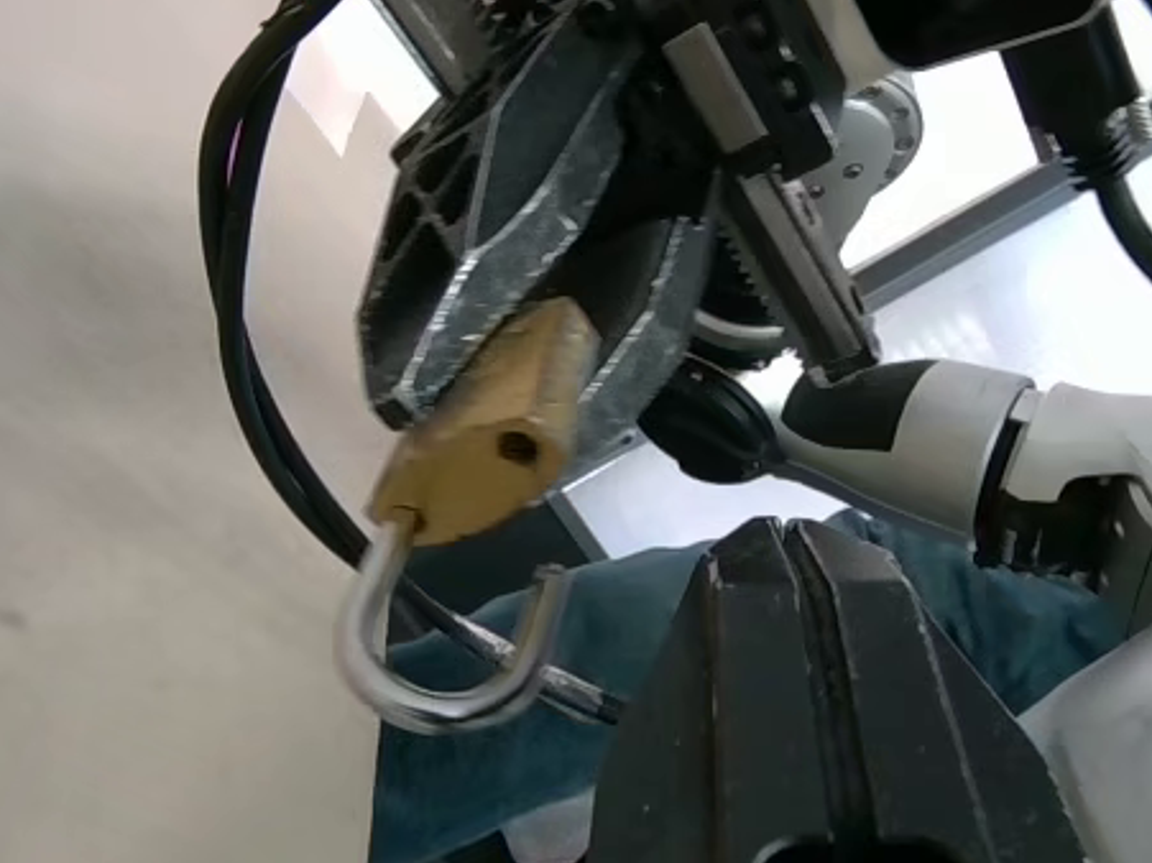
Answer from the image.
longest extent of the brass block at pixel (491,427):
3 centimetres
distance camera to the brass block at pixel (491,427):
10 centimetres
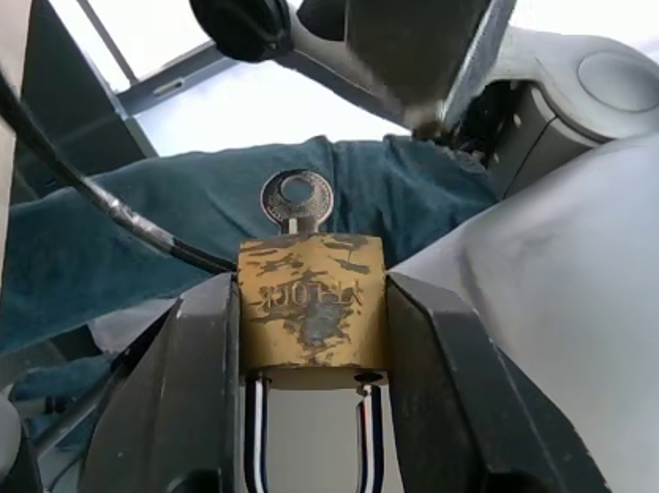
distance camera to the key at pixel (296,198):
11 centimetres
